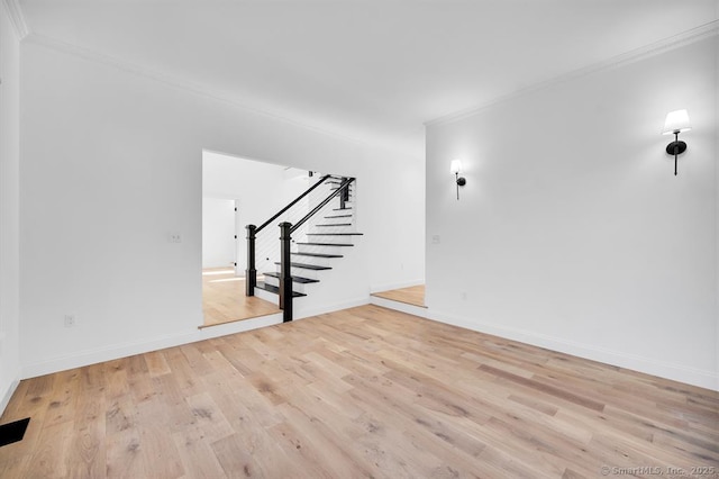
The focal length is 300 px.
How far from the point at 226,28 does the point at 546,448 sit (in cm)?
356

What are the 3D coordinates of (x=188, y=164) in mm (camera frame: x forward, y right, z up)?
(3199, -1837, 801)

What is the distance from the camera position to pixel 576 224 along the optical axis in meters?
2.91

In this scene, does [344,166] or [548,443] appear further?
[344,166]

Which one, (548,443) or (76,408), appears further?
(76,408)

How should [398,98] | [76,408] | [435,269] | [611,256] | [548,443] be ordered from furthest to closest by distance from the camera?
[435,269] → [398,98] → [611,256] → [76,408] → [548,443]

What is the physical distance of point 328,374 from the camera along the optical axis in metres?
2.52

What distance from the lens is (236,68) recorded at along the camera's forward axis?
9.37 ft

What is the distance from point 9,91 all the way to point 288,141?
97.2 inches

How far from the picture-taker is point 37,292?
2.45 metres

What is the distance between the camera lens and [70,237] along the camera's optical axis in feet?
8.46

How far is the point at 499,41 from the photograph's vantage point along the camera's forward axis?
8.04ft

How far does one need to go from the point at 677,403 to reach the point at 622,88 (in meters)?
2.56

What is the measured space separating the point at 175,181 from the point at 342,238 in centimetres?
262

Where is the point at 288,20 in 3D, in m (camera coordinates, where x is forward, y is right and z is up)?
(2.25, -0.54, 1.65)

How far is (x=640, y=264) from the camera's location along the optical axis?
2578 mm

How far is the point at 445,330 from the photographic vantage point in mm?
3730

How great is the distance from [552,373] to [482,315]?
3.66 ft

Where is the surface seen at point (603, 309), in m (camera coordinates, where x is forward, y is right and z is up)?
(2.76, 2.26, -0.65)

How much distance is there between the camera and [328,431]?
1802 mm

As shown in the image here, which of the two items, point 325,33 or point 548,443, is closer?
point 548,443

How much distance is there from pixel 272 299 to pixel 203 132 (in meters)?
2.44

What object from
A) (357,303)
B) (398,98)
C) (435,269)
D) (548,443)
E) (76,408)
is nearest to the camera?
(548,443)
